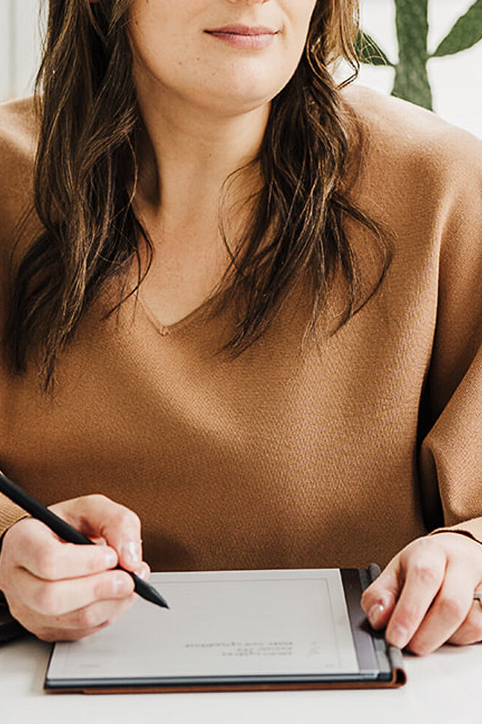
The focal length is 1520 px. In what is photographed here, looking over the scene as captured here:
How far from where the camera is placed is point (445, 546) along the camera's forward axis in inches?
44.3

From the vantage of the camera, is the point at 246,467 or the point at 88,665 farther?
the point at 246,467

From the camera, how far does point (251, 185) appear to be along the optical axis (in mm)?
1482

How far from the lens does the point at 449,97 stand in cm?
234

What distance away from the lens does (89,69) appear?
1538mm

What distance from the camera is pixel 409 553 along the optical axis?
3.63ft

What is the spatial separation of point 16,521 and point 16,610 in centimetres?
13

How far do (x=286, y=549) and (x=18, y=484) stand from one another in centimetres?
25

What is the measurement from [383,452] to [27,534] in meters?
0.41

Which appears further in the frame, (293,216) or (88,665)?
(293,216)

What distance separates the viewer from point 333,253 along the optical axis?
1419 mm

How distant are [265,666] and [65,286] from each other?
1.73ft

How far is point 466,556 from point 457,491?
0.17 m

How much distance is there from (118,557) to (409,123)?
0.61 metres

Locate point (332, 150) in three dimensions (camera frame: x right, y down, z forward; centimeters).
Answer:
(9, -20, 147)

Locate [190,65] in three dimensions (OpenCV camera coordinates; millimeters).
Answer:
(-47, -274, 1399)

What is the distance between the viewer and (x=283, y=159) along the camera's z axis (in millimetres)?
1484

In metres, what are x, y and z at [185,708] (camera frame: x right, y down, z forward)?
(-0.03, 0.21, 0.95)

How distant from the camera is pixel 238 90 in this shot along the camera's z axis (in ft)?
4.55

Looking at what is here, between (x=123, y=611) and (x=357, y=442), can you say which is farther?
(x=357, y=442)

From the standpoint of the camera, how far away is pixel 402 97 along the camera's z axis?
6.63ft
